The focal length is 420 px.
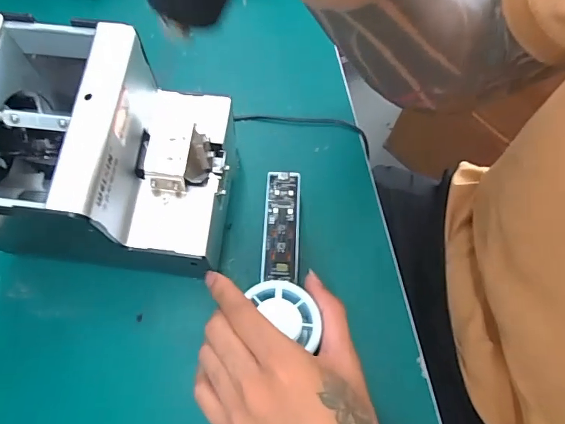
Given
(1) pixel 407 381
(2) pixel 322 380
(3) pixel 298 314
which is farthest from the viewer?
(1) pixel 407 381

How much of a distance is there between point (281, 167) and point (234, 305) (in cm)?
17.1

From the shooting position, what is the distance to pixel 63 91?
0.989 ft

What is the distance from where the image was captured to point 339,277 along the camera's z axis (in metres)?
0.377

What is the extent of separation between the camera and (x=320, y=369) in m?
0.249

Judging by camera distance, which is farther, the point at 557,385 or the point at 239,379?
the point at 557,385

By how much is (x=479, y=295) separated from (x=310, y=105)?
253mm

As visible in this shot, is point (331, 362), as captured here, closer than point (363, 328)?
Yes

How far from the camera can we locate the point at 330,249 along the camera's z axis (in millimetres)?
386

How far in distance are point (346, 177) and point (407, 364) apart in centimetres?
16.6

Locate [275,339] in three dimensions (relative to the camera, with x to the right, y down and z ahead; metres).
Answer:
(-0.005, 0.076, 0.252)

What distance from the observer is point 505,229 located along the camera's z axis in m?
0.365

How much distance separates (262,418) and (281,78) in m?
0.280

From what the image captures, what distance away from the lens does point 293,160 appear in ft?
1.316

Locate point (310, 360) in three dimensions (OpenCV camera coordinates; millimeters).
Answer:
(16, 88, 250)

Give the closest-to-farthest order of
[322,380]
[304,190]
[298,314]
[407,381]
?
[322,380] → [298,314] → [407,381] → [304,190]

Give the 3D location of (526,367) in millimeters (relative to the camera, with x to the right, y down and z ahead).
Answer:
(197, 127, 366)

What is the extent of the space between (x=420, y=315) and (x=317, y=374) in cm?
33.9

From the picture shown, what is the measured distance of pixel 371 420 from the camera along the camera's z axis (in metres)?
0.251

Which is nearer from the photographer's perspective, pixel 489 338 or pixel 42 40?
pixel 42 40

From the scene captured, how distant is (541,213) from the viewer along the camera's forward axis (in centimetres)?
32.7

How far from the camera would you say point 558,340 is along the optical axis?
325mm

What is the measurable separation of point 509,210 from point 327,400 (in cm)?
22.3
